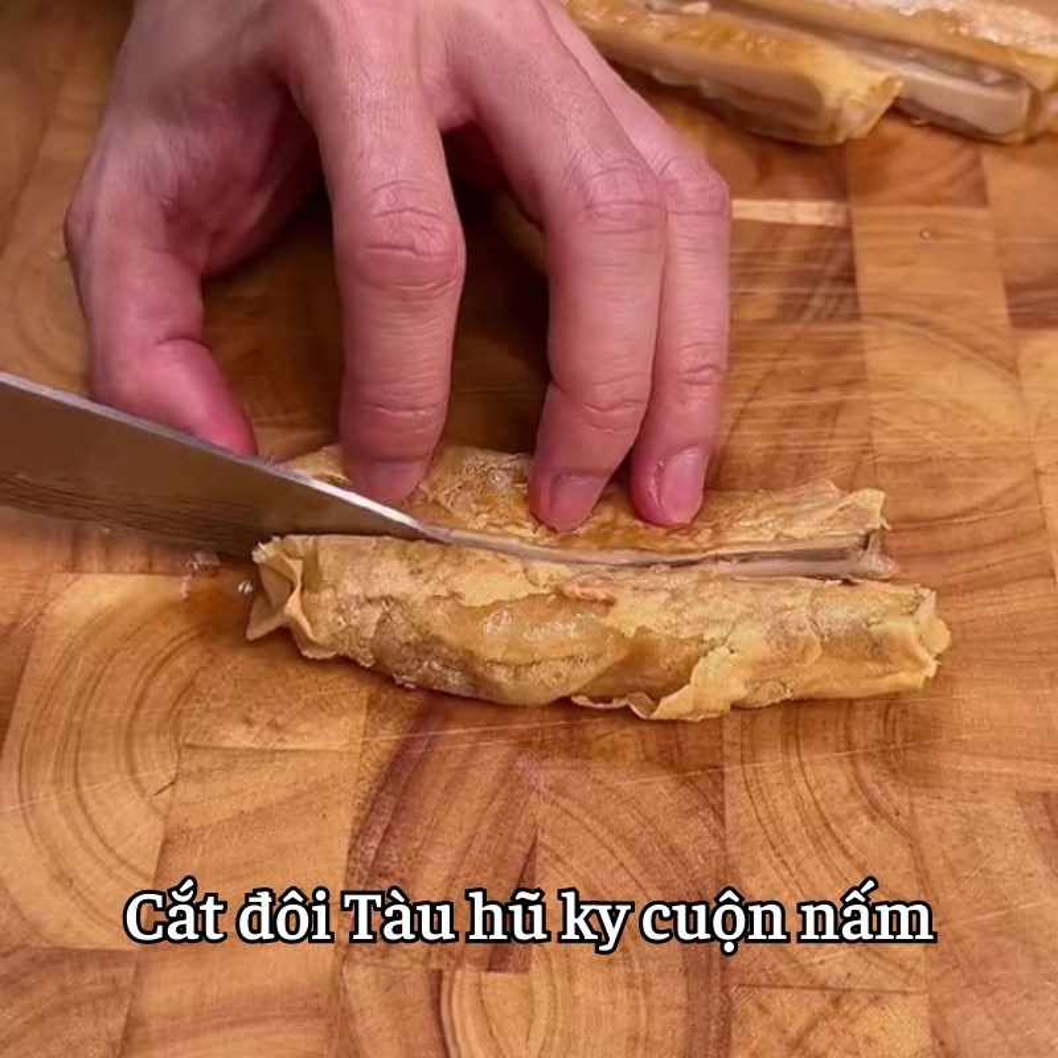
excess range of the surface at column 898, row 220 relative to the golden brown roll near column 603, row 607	7.7 cm
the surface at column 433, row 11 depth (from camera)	40.0 cm
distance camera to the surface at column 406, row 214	37.6 cm
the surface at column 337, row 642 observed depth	40.3 cm
